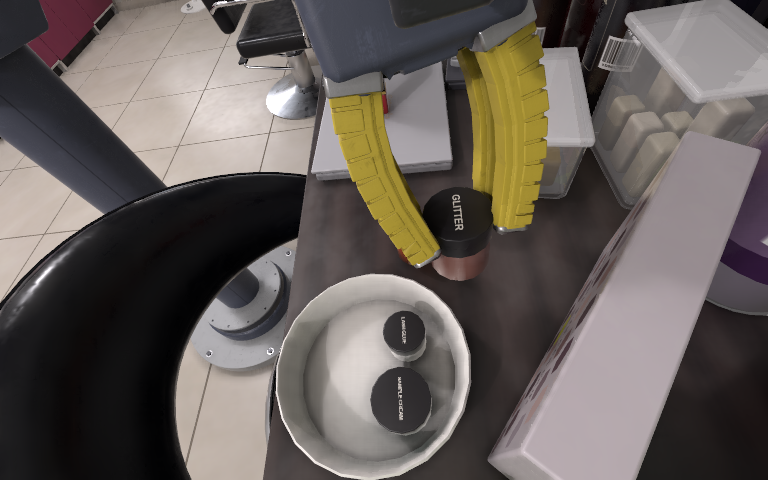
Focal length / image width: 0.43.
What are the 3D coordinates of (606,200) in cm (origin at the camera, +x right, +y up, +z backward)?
(21.3, 3.8, -33.0)

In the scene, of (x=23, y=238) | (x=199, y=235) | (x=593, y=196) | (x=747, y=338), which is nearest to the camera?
(x=747, y=338)

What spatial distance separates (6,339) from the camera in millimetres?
270

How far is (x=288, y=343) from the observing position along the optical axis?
0.868 feet

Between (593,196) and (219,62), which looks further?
(219,62)

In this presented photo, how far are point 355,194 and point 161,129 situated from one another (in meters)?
2.501

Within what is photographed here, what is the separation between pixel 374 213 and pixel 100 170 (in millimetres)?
827

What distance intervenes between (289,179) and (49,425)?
33.5cm

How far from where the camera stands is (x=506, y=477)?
22.6 cm

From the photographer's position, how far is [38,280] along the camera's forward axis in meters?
0.301

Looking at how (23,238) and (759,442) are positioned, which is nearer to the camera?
(759,442)

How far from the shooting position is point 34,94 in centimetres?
60.9

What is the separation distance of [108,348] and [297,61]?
2106 mm

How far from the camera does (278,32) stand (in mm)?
1780

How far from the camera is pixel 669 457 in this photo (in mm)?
219

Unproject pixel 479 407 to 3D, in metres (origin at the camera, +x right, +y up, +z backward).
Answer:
(0.069, -0.121, -0.250)

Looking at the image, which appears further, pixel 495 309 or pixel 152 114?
pixel 152 114

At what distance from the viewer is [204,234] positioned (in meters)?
0.414

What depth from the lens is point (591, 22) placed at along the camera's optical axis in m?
0.392

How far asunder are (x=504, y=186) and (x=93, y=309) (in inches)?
14.41

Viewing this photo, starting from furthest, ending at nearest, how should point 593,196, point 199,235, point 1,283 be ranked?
point 1,283 > point 199,235 > point 593,196

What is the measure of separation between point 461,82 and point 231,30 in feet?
5.865

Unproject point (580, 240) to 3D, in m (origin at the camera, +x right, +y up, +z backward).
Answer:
(0.177, 0.000, -0.311)
